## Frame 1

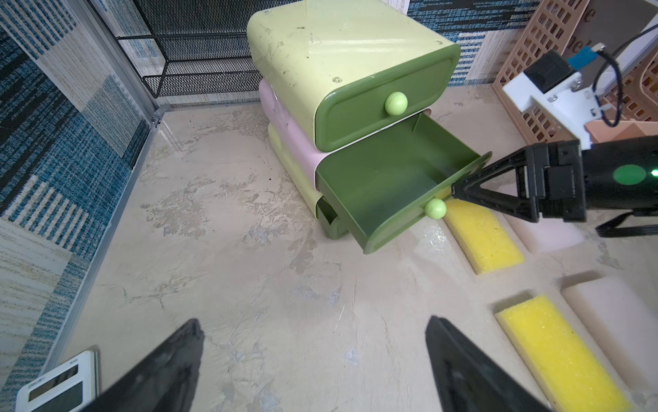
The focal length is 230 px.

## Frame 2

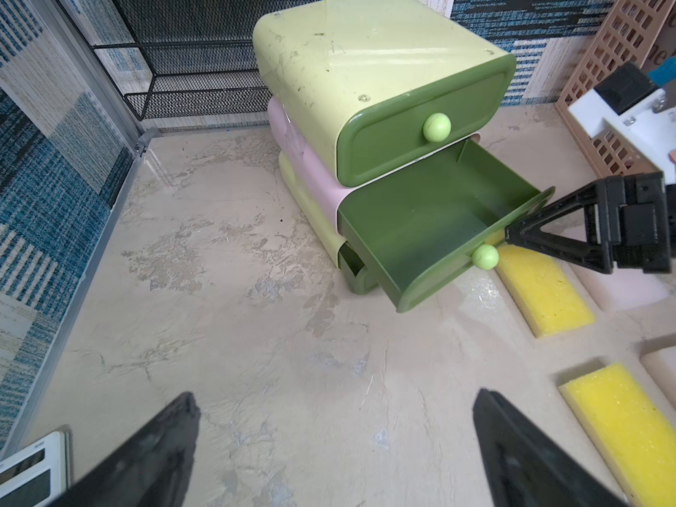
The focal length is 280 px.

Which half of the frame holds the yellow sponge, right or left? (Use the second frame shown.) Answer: right
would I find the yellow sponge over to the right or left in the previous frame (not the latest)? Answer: right
